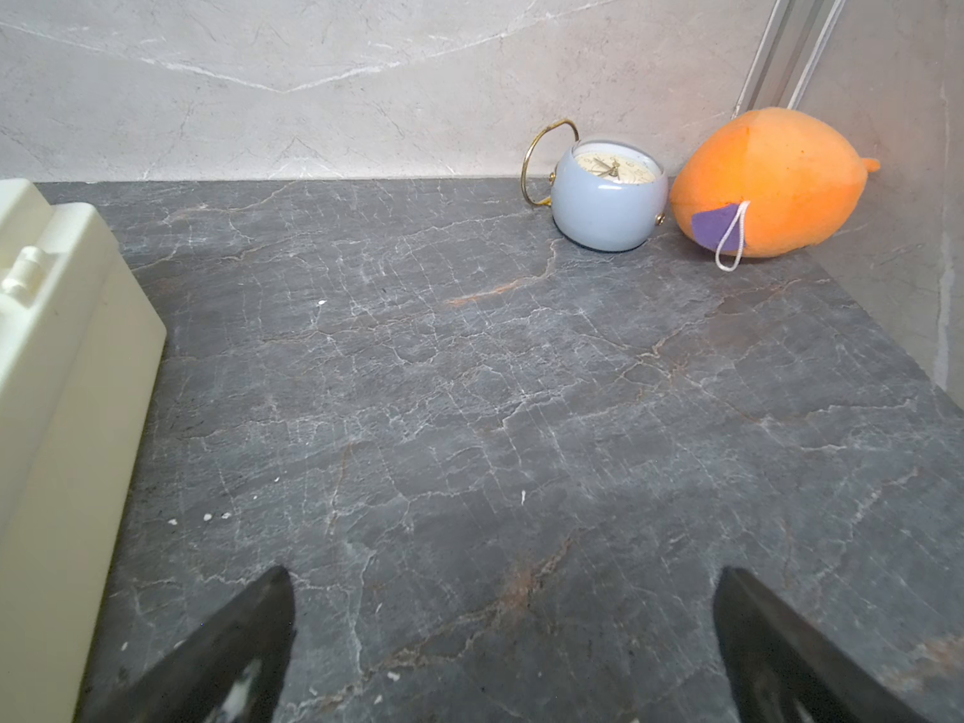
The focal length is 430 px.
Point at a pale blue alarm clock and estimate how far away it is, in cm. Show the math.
Position in the image: (606, 195)
Edge pixels: (570, 240), (612, 141)
Size in the image = sqrt((612 - 570)**2 + (240 - 141)**2) = 108 px
Actual size ~ 8.0 cm
Depth = focal length * actual size / size in the image = 430 * 8.0 / 108 = 31.9 cm
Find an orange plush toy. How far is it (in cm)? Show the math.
Position in the image: (773, 176)
Edge pixels: (704, 143), (829, 237)
Size in the image = sqrt((829 - 704)**2 + (237 - 143)**2) = 156 px
Actual size ~ 10.2 cm
Depth = focal length * actual size / size in the image = 430 * 10.2 / 156 = 28.1 cm
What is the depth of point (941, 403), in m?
0.251
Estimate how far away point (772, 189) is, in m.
0.271
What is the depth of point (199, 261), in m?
0.293
